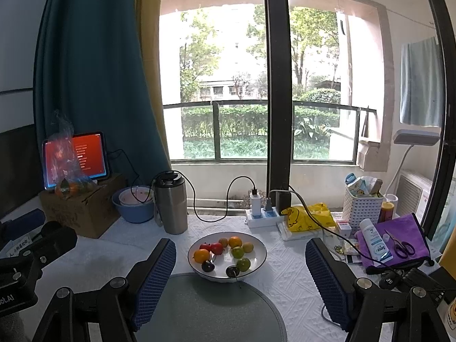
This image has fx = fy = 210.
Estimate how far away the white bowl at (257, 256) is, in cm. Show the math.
Physical span ~ 17.5 cm
Edges: (187, 256), (266, 256)
Span in the image = 266 - 187 = 79 px
Distance = focal length * physical span / span in the image = 210 * 17.5 / 79 = 46.5 cm
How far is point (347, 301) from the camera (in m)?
0.070
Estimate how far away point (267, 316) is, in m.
0.314
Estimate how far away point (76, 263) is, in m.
0.391
